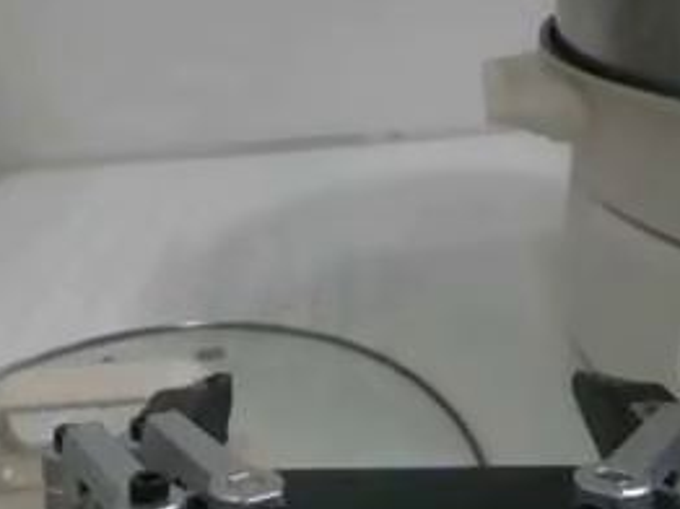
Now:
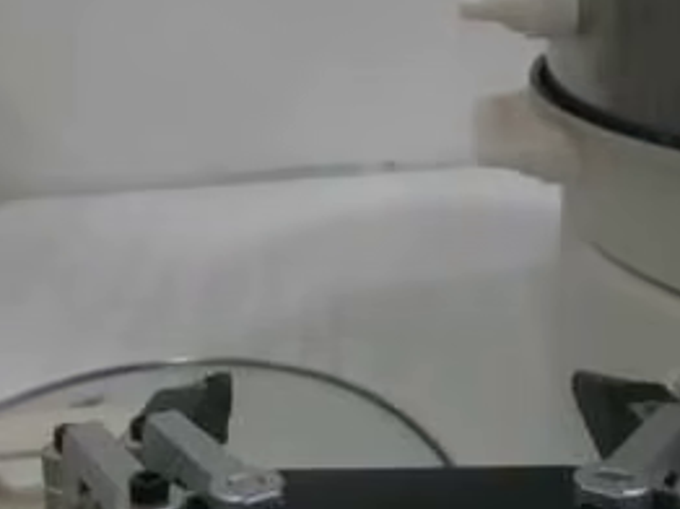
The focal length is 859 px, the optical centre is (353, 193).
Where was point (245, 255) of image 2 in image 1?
[252, 222]
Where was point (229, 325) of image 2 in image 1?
[238, 290]
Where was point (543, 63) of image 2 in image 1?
[552, 23]
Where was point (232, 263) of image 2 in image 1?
[239, 230]
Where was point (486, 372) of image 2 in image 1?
[494, 333]
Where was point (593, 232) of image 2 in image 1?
[602, 189]
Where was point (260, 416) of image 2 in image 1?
[271, 377]
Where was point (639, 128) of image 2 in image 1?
[650, 82]
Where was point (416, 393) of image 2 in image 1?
[425, 354]
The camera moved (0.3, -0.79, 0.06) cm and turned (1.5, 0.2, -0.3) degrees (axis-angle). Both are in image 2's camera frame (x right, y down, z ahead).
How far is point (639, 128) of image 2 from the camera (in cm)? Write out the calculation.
Same point in image 1: (650, 82)
Lens distortion: small
Corrected for the turn = (650, 82) rotated by (-1.5, -0.2, 0.3) degrees = (646, 106)
Shift in y = 106 − 128 = -22 px
Pixels from centre = 106 − 193 = -87 px
Depth = (focal length × move down − pixels from centre × move ahead) ÷ shift = (859 × (-0.79) − (-87) × 0.06) ÷ (-22) = (-678.61 − (-5.22)) ÷ (-22) = -673.39 ÷ (-22) = 30.6 cm
